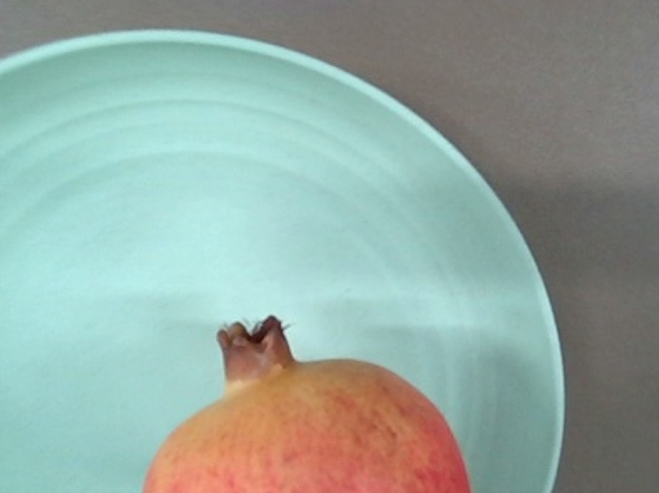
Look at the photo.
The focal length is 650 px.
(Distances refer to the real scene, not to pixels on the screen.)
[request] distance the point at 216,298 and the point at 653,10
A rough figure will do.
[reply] about 16 cm
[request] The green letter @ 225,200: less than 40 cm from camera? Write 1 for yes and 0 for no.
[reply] I can't find the green letter in this picture.
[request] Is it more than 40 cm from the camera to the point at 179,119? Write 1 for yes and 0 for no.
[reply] 0
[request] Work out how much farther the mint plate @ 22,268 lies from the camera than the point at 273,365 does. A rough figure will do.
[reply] about 6 cm
